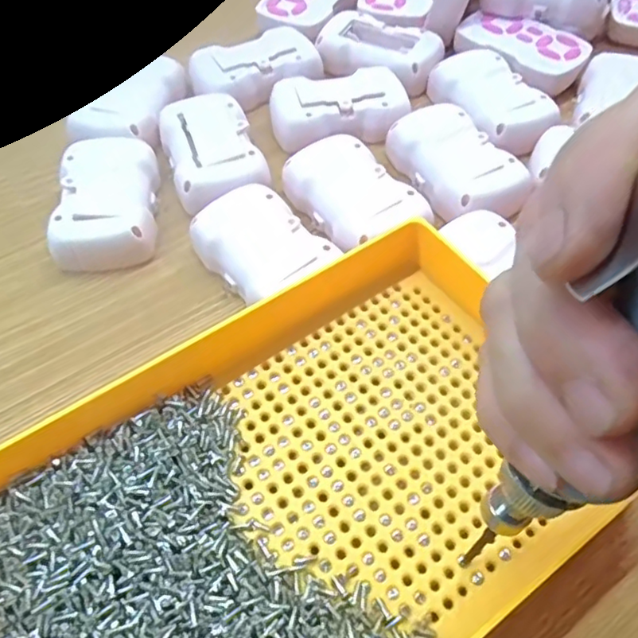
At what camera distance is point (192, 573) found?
0.663 ft

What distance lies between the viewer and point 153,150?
13.82 inches

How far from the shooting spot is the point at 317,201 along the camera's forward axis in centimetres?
31.7

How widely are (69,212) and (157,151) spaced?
0.248 feet

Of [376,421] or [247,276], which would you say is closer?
[376,421]

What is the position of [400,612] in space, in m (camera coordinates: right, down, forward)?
(0.028, 0.102, 0.200)

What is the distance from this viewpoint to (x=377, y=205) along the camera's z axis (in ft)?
1.010

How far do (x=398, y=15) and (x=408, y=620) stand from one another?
1.323 ft

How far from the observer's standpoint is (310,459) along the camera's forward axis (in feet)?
0.765

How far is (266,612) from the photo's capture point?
0.194m

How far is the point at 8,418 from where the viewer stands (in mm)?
260

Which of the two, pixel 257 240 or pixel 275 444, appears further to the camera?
pixel 257 240

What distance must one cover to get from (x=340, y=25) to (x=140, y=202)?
21.3 cm

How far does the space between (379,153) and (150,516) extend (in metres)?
0.257

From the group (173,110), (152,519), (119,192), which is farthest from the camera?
(173,110)

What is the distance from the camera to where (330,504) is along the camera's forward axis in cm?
22.2

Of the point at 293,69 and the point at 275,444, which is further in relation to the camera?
the point at 293,69

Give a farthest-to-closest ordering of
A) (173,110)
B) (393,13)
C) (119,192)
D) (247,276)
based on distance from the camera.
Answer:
(393,13), (173,110), (119,192), (247,276)

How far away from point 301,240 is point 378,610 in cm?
17.1

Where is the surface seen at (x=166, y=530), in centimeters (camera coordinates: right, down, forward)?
(-5.5, 7.6, 20.9)

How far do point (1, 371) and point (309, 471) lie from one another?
158 millimetres

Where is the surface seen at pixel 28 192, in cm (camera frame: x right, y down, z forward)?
(-17.4, -7.6, 34.5)

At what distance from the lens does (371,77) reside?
1.241ft
